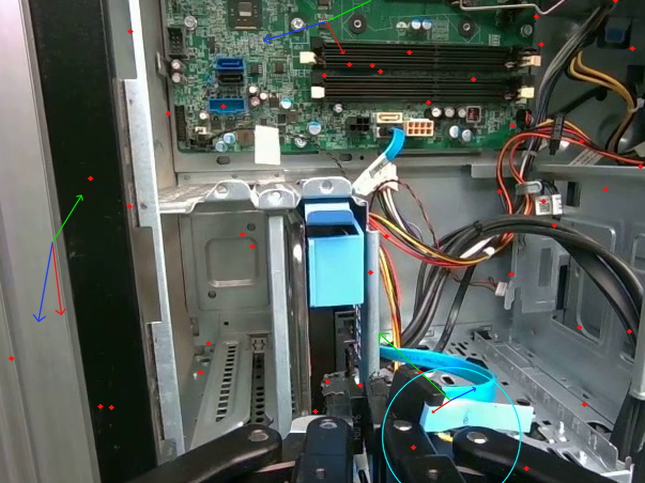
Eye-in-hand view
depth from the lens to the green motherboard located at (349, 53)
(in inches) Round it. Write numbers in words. Eleven inches.
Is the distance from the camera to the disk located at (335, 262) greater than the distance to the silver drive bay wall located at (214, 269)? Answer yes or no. No.
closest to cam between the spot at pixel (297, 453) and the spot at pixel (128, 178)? The spot at pixel (297, 453).
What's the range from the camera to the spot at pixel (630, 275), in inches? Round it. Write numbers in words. Eight inches.
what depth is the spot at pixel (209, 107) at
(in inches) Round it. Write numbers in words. Eleven inches.
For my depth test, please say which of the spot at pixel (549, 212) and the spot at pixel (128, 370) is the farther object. The spot at pixel (549, 212).
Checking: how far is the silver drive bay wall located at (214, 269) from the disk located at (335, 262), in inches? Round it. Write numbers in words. Seven inches.
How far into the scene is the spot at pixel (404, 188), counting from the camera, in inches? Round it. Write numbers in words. Twelve inches.
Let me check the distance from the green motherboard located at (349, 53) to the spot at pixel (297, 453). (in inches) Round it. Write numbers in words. Ten inches.
